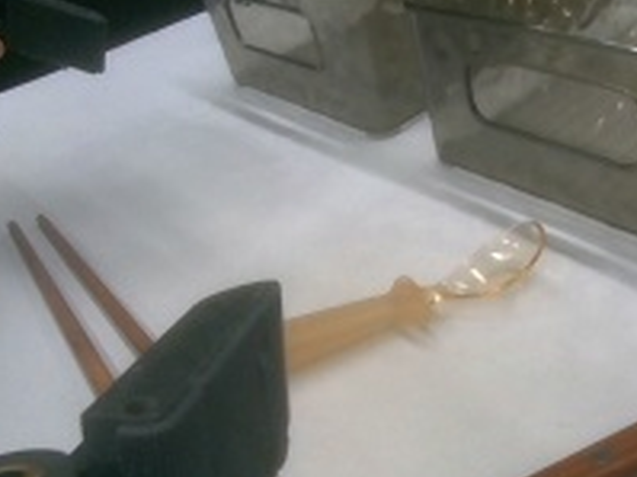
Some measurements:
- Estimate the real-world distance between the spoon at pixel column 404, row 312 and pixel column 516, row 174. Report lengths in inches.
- 3.4 inches
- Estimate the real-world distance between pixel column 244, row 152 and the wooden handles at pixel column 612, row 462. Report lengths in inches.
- 10.6 inches
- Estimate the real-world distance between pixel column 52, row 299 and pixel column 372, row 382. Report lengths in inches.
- 6.2 inches
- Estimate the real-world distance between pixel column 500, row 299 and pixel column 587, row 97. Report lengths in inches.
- 3.1 inches
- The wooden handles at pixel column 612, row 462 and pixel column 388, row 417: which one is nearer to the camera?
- The wooden handles at pixel column 612, row 462
